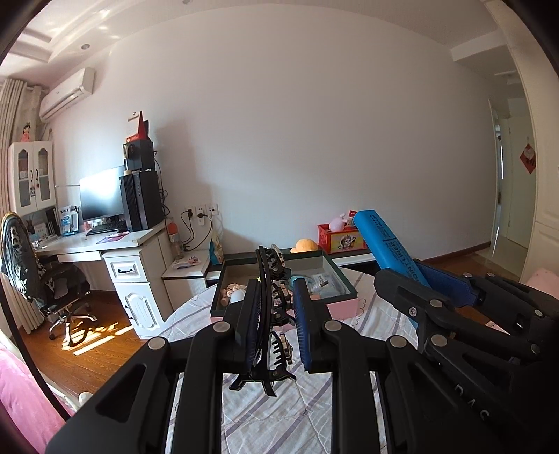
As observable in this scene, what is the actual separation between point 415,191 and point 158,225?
2134 millimetres

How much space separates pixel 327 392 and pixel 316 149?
1.542m

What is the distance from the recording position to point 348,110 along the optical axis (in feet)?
4.763

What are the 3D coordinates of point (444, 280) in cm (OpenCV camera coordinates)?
(10.8, 3.3, 10.2)

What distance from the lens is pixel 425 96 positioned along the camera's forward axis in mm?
1436

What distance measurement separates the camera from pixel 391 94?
143.0 cm

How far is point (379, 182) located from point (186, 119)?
161.6 cm

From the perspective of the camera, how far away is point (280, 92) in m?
1.381

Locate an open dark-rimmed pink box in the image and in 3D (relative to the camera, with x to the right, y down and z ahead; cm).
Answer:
(344, 309), at (13.7, 15.6, 38.4)

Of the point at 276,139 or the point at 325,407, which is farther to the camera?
the point at 276,139

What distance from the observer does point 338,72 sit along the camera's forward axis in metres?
1.363

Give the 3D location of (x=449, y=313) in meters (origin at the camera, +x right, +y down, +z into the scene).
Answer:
(0.079, 0.038, 0.067)

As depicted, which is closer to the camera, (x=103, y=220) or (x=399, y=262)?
(x=399, y=262)

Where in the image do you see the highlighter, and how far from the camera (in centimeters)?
[384, 241], 12.9 centimeters

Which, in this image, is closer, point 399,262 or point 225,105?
point 399,262

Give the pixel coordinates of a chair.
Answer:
(45, 279)

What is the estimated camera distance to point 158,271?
120.4 centimetres

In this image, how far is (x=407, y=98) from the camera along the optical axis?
1.441 meters

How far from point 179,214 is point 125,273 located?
24.95 inches

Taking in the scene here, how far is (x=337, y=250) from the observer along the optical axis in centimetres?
147.6
